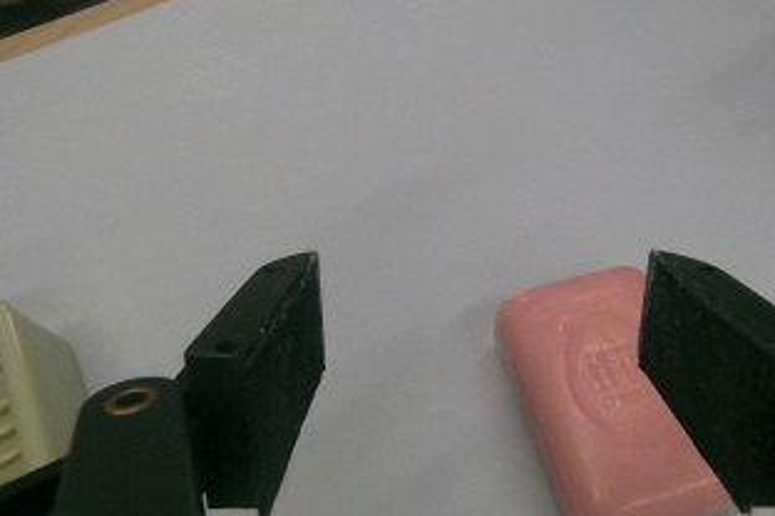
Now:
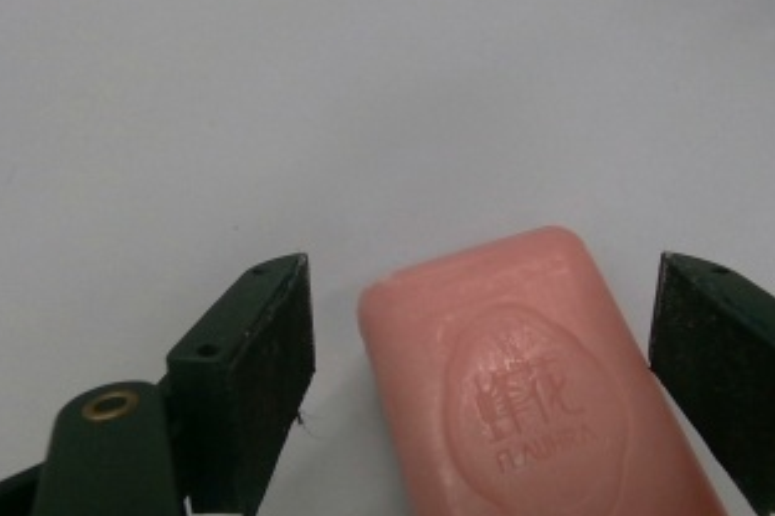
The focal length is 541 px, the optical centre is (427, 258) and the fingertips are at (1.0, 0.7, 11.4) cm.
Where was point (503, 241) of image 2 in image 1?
[594, 273]
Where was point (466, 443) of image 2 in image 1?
[583, 392]
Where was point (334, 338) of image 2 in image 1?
[468, 340]
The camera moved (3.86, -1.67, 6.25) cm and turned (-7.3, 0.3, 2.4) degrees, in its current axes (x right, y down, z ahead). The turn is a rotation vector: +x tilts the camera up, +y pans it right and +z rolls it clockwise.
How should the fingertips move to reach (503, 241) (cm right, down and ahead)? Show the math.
Match in image 1: (594, 273)
Lens distortion: small
With the camera's turn undone = (594, 273) rotated by (7.3, -0.3, -2.4) degrees = (591, 197)
Disparity in x = 591 - 503 = 88 px
Pixels from centre = 591 - 427 = 164 px
Depth = (focal length * move right - pixels from centre * move ahead) / disparity = (541 * 3.86 - 164 * 6.25) / 88 = (2088.26 - 1025) / 88 = 1063.26 / 88 = 12.1 cm
Right of the camera = (x - centre x) * depth / focal length = (503 - 427) * 12.1 / 541 = 1.7 cm
Down from the camera = (y - centre y) * depth / focal length = (241 - 258) * 12.1 / 541 = -0.4 cm
Offset = (right, down, depth) - fingertips = (1.7, -0.4, 12.1) - (1.0, 0.7, 11.4) = (0.7, -1.1, 0.7) cm
Between the fingers? maybe
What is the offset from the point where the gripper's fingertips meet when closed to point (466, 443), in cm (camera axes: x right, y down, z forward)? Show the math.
Match in image 1: (583, 392)
Lens distortion: small
With the camera's turn undone = (583, 392) rotated by (7.3, -0.3, -2.4) degrees = (580, 314)
Disparity in y = 314 - 443 = -129 px
Pixels from centre = 314 - 258 = 56 px
Depth = (focal length * move down - pixels from centre * move ahead) / disparity = (541 * (-1.67) - 56 * 6.25) / (-129) = (-903.47 - 350) / (-129) = -1253.47 / (-129) = 9.7 cm
Right of the camera = (x - centre x) * depth / focal length = (466 - 427) * 9.7 / 541 = 0.7 cm
Down from the camera = (y - centre y) * depth / focal length = (443 - 258) * 9.7 / 541 = 3.3 cm
Offset = (right, down, depth) - fingertips = (0.7, 3.3, 9.7) - (1.0, 0.7, 11.4) = (-0.3, 2.6, -1.7) cm
Between the fingers? no
